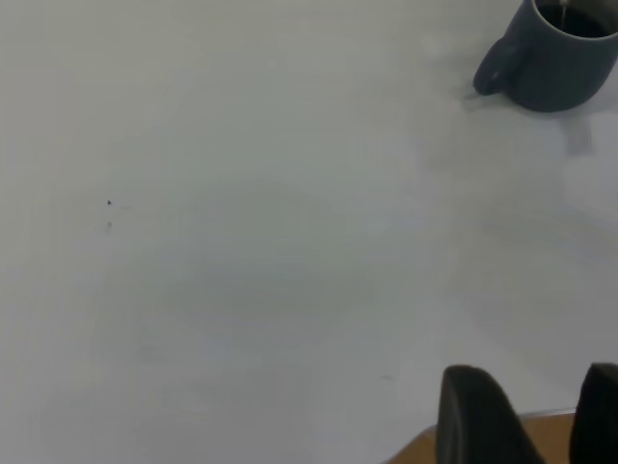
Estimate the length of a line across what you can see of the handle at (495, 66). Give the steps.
Physical size ≈ 2.7 cm
Edge pixels: (484, 59), (510, 76)
Size in the image = sqrt((510 - 484)^2 + (76 - 59)^2) = 31 px
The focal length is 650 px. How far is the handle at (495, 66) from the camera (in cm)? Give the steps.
Distance from the camera = focal length * physical size / size in the image = 650 * 2.7 / 31 = 56.6 cm
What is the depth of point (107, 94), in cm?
58.8
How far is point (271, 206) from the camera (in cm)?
53.5
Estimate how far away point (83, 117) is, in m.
0.576
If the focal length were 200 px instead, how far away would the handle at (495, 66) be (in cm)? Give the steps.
Distance from the camera = focal length * physical size / size in the image = 200 * 2.7 / 31 = 17.4 cm
